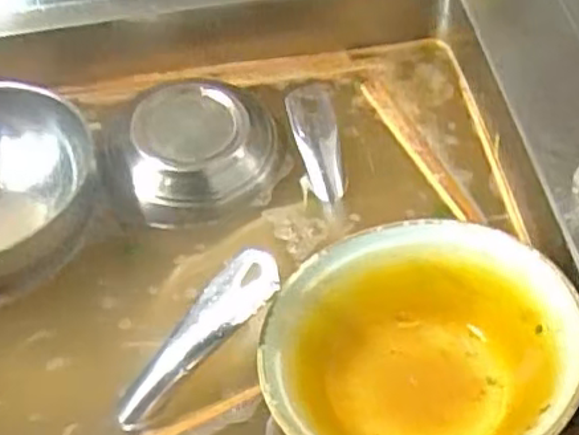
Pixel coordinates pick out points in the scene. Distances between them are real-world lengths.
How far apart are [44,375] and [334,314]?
203 millimetres

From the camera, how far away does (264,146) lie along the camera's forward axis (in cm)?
65.3

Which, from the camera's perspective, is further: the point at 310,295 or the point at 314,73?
the point at 314,73

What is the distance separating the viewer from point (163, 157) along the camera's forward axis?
61.1cm

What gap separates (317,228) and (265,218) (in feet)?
0.136

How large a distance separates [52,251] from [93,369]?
9.5 centimetres

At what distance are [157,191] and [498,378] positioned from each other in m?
0.289

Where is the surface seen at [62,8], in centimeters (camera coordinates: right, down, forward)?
(-19.6, -18.0, 68.3)

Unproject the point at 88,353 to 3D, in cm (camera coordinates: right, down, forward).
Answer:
(-14.0, 9.5, 53.6)

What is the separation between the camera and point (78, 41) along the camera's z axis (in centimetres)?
69.3

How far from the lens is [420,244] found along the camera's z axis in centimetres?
54.5

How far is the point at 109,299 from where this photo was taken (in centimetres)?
56.3

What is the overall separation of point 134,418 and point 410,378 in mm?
185

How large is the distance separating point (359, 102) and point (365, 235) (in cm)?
15.7

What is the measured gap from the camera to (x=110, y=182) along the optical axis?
614 mm

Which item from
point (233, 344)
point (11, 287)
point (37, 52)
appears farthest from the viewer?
point (37, 52)

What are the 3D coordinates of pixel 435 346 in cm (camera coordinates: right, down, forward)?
(10.2, 9.1, 53.8)

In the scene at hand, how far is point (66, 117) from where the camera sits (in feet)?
2.025

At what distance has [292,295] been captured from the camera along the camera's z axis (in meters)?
0.531

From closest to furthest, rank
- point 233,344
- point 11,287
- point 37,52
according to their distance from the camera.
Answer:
point 233,344 < point 11,287 < point 37,52

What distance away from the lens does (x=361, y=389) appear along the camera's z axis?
0.521 meters
